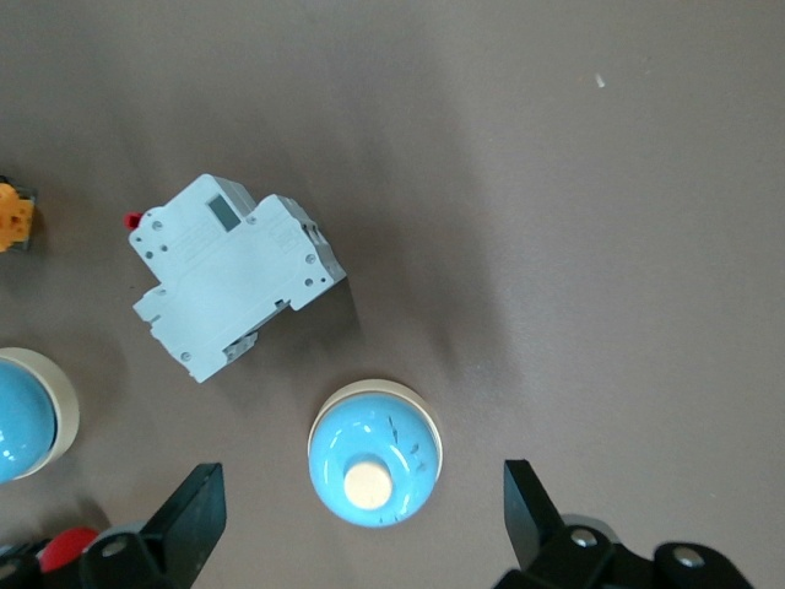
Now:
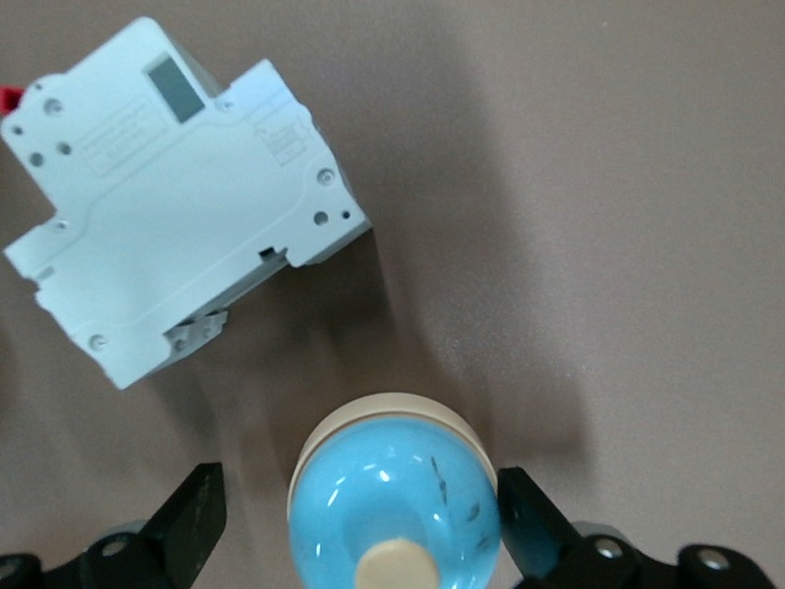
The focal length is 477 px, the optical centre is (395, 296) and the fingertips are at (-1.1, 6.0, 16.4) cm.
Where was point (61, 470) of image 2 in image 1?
[158, 435]
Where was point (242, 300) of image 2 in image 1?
[266, 326]
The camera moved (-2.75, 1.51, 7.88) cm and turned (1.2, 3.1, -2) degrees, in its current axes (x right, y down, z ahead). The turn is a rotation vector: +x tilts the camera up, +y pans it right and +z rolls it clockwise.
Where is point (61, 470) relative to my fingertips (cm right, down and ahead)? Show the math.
Same point in image 1: (158, 435)
Lens distortion: small
Corrected for the turn = (158, 435) rotated by (-1.2, -3.1, 2) degrees = (118, 441)
Parallax in x = 118 - 61 = 57 px
Pixels from centre = 118 - 395 = -277 px
Depth = (focal length * move right - pixels from centre * move ahead) / parallax = (477 * (-2.75) - (-277) * 7.88) / 57 = (-1311.75 - (-2182.76)) / 57 = 871.01 / 57 = 15.3 cm
Right of the camera ≈ -10.9 cm
Down from the camera ≈ 5.7 cm
Offset = (right, down, depth) - fingertips = (-10.9, 5.7, 15.3) - (-1.1, 6.0, 16.4) = (-9.8, -0.3, -1.1) cm
Between the fingers? no
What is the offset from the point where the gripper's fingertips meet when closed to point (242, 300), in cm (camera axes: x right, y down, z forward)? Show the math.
Same point in image 1: (266, 326)
Lens distortion: small
Corrected for the turn = (266, 326) rotated by (-1.2, -3.1, 2) degrees = (236, 332)
Parallax in y = 332 - 300 = 32 px
Pixels from centre = 332 - 296 = 36 px
Depth = (focal length * move down - pixels from centre * move ahead) / parallax = (477 * 1.51 - 36 * 7.88) / 32 = (720.27 - 283.68) / 32 = 436.59 / 32 = 13.6 cm
Right of the camera = (x - centre x) * depth / focal length = (242 - 395) * 13.6 / 477 = -4.4 cm
Down from the camera = (y - centre y) * depth / focal length = (300 - 296) * 13.6 / 477 = 0.1 cm
Offset = (right, down, depth) - fingertips = (-4.4, 0.1, 13.6) - (-1.1, 6.0, 16.4) = (-3.3, -5.9, -2.8) cm
Between the fingers? no
